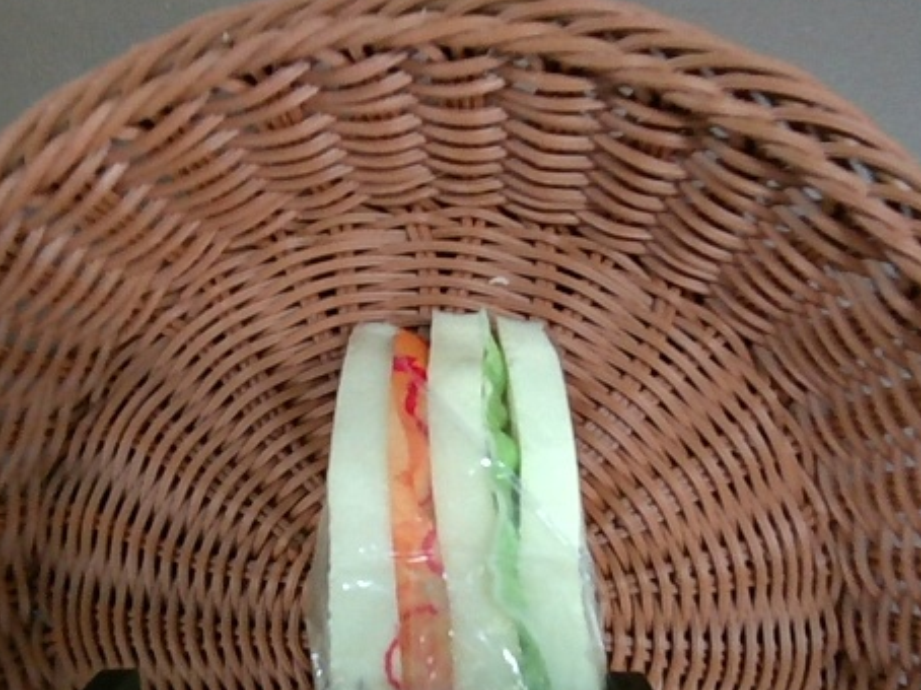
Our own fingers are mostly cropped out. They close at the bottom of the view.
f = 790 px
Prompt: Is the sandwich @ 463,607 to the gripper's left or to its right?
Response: right

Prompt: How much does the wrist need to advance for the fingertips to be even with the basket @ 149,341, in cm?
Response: 5.8

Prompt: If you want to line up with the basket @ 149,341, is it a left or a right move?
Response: left

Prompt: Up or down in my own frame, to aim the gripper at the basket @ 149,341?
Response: up

